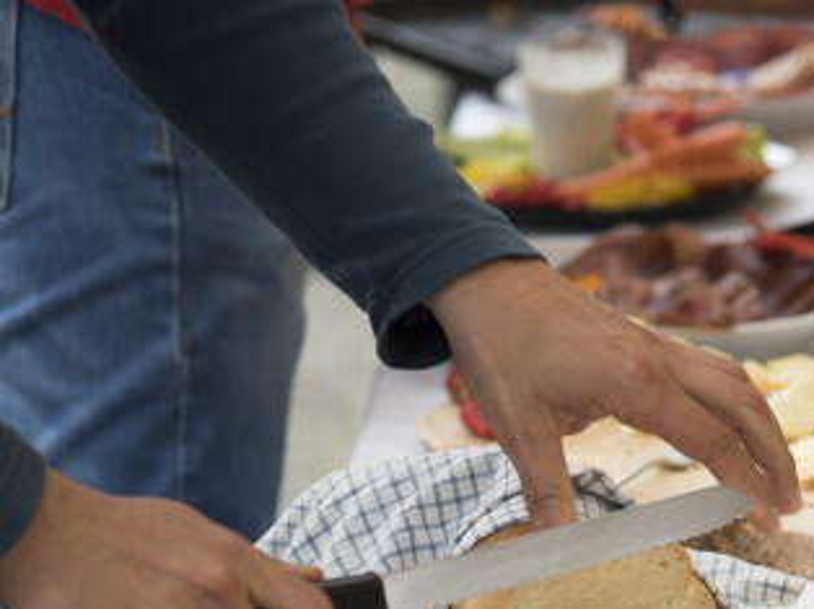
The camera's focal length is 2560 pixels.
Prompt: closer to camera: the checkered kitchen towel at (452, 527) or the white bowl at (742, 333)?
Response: The checkered kitchen towel

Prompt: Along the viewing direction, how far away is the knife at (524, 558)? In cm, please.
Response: Approximately 149.2 cm

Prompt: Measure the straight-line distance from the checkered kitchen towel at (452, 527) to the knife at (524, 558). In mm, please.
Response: Approximately 192 mm

